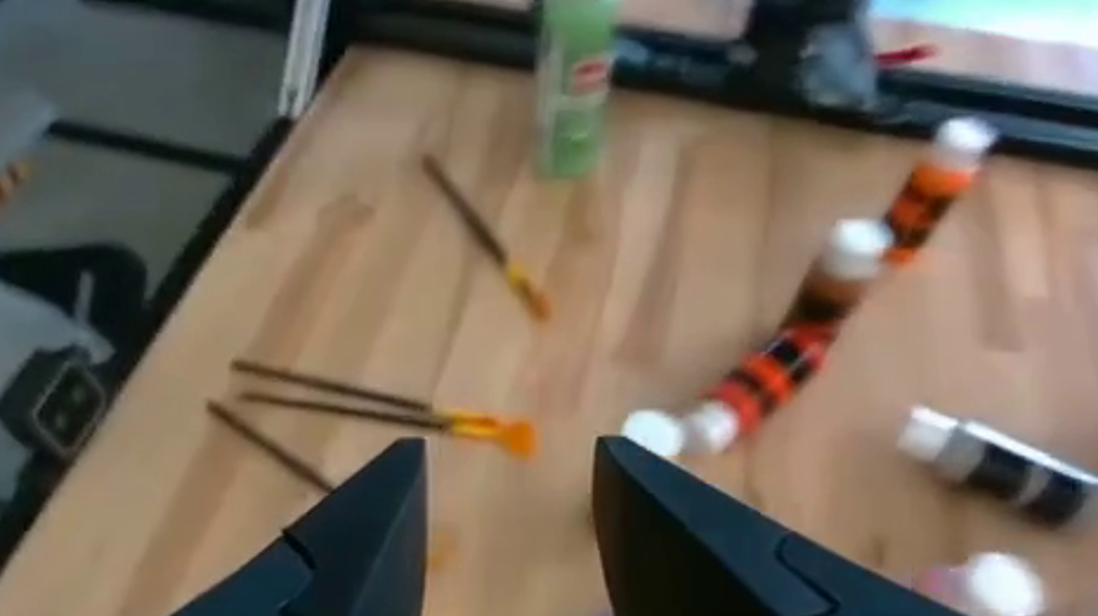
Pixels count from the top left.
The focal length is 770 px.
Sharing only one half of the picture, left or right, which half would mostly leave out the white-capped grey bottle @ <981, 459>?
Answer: left
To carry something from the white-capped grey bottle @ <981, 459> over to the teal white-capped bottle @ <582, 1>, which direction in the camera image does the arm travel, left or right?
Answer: left
